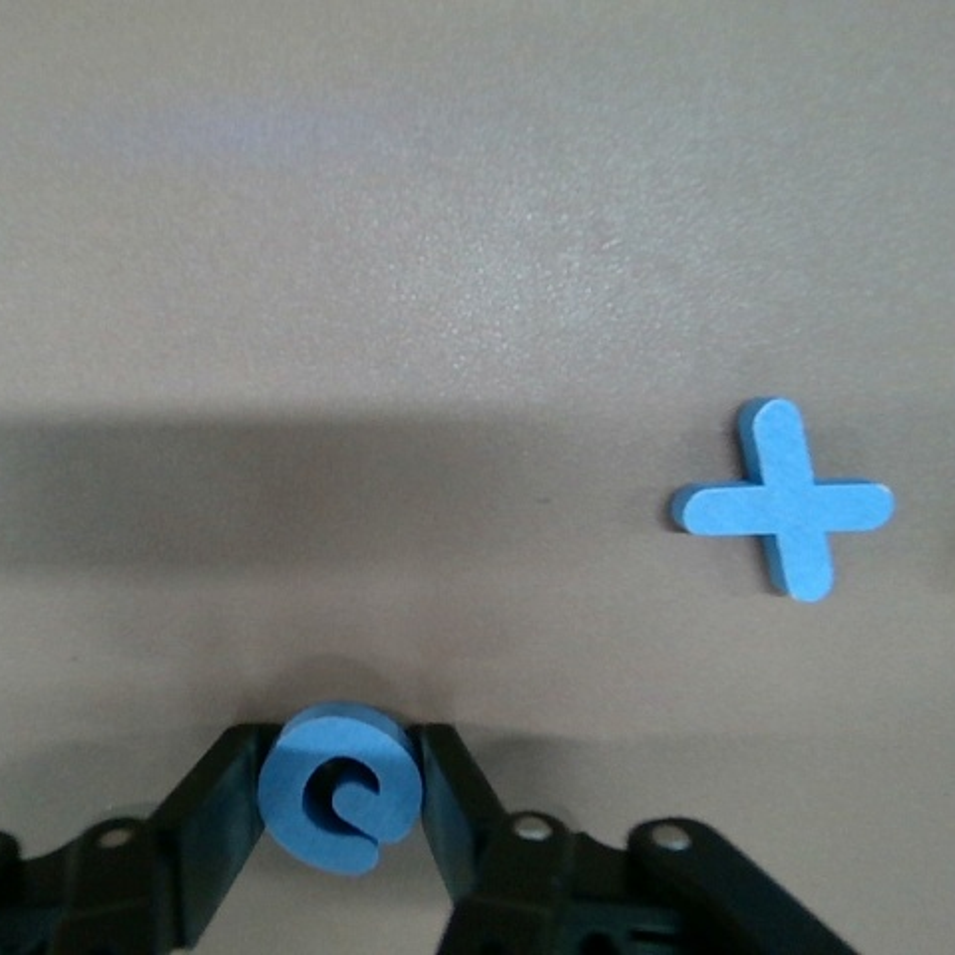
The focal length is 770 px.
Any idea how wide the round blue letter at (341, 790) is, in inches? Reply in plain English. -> The span of the round blue letter at (341, 790) from edge to edge is 1.2in.
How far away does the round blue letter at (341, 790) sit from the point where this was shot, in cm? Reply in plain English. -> In camera coordinates, the round blue letter at (341, 790) has a depth of 14.4cm.
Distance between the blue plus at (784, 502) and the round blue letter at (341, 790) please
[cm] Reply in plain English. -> The direct distance between the blue plus at (784, 502) and the round blue letter at (341, 790) works out to 9.7cm.
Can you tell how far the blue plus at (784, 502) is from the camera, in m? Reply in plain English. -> From the lens, the blue plus at (784, 502) is about 0.138m away.
